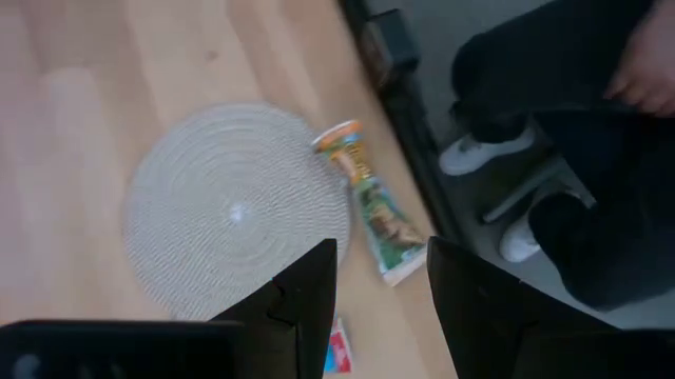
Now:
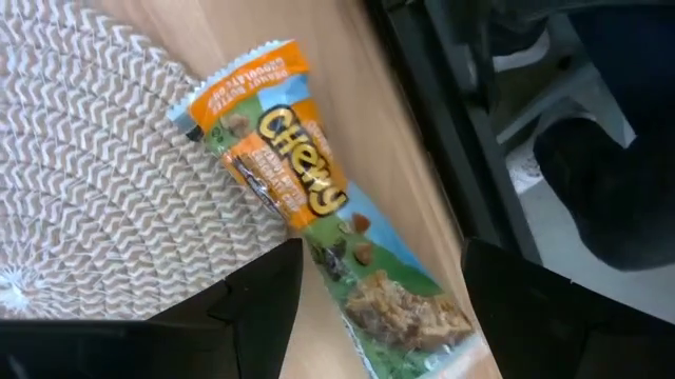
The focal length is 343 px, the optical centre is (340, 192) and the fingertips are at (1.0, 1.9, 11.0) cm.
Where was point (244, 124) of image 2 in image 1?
[340, 147]
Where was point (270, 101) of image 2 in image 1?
[349, 139]
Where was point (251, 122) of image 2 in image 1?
[343, 146]
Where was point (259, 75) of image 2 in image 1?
[343, 131]
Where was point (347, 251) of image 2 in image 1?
[371, 193]
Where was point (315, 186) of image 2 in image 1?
[361, 168]
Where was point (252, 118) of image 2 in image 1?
[343, 145]
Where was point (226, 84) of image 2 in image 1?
[334, 133]
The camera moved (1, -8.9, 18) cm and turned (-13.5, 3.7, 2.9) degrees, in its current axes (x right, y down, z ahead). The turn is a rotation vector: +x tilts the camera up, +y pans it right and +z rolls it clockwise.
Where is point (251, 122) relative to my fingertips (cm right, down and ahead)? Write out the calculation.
In image 1: (343, 146)
Lens distortion: small
With the camera's turn undone = (343, 146) rotated by (13.5, -3.7, -2.9) degrees = (316, 60)
Shift in x = 316 − 251 = 65 px
Pixels from centre = 316 − 340 = -24 px
Depth = (focal length × move right − pixels from centre × move ahead) ÷ shift = (343 × 1 − (-24) × 18) ÷ 65 = (343 − (-432)) ÷ 65 = 775 ÷ 65 = 11.9 cm
Right of the camera = (x − centre x) × depth ÷ focal length = (251 − 340) × 11.9 ÷ 343 = -3.1 cm
Down from the camera = (y − centre y) × depth ÷ focal length = (122 − 192) × 11.9 ÷ 343 = -2.4 cm
Offset = (right, down, depth) − fingertips = (-3.1, -2.4, 11.9) − (1.0, 1.9, 11.0) = (-4.1, -4.3, 0.9) cm
Would closing now pinch that exact spot? no
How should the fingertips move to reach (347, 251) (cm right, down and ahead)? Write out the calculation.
In image 1: (371, 193)
Lens distortion: small
With the camera's turn undone = (371, 193) rotated by (13.5, -3.7, -2.9) degrees = (347, 110)
Shift in y = 110 − 251 = -141 px
Pixels from centre = 110 − 192 = -82 px
Depth = (focal length × move down − pixels from centre × move ahead) ÷ shift = (343 × (-8.9) − (-82) × 18) ÷ (-141) = (-3052.7 − (-1476)) ÷ (-141) = -1576.7 ÷ (-141) = 11.2 cm
Right of the camera = (x − centre x) × depth ÷ focal length = (347 − 340) × 11.2 ÷ 343 = 0.2 cm
Down from the camera = (y − centre y) × depth ÷ focal length = (251 − 192) × 11.2 ÷ 343 = 1.9 cm
Offset = (right, down, depth) − fingertips = (0.2, 1.9, 11.2) − (1.0, 1.9, 11.0) = (-0.8, 0.0, 0.2) cm
Would closing now pinch that exact spot? yes
